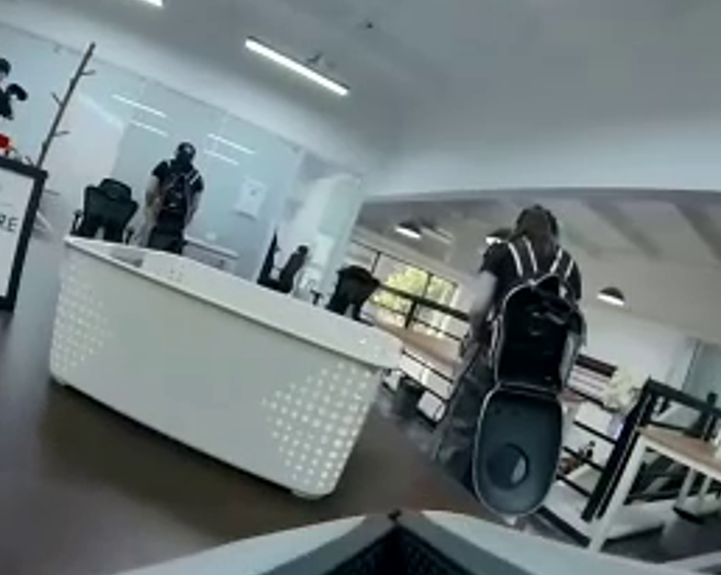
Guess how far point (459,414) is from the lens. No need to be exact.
1.57 metres.

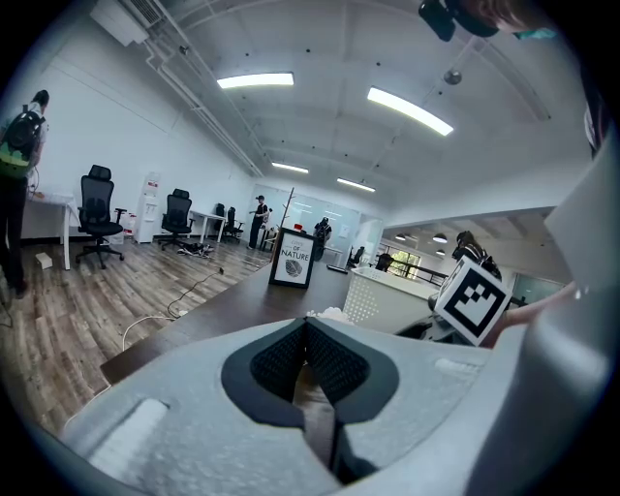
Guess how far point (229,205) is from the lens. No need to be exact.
4.46 metres.

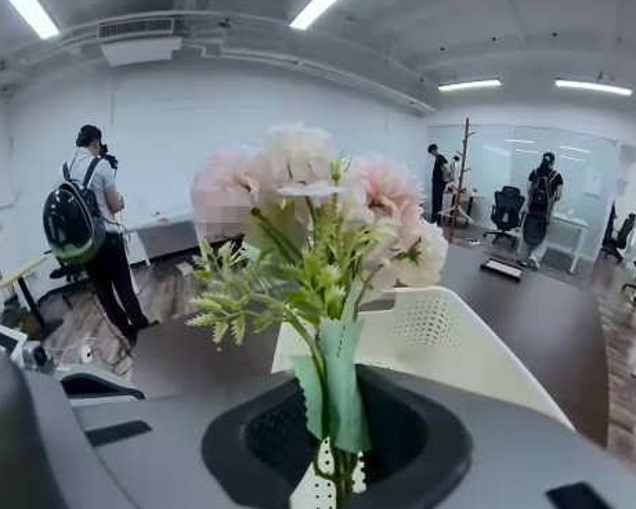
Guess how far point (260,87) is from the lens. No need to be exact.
2.92 metres.

